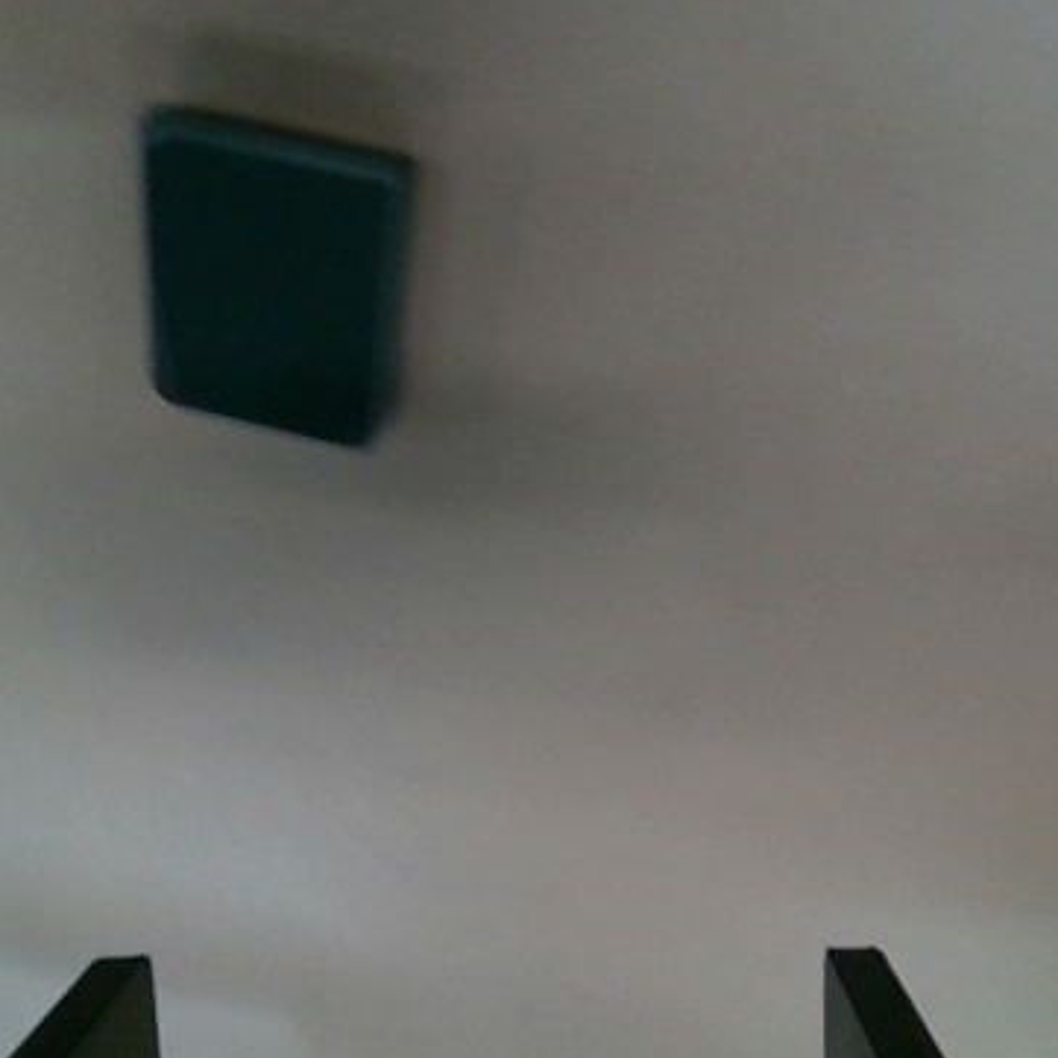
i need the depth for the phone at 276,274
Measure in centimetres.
Its depth is about 30.0 centimetres.
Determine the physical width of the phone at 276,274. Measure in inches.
That'd be about 2.8 inches.
